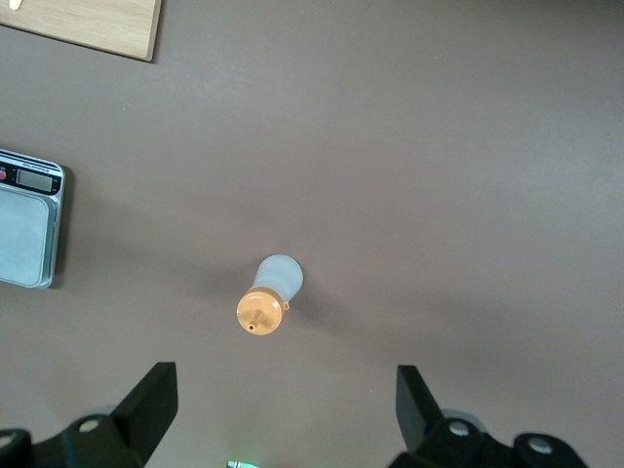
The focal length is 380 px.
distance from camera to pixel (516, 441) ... 0.101 m.
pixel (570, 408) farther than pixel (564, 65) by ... 0.084 m.
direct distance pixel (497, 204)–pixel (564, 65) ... 0.203 m.
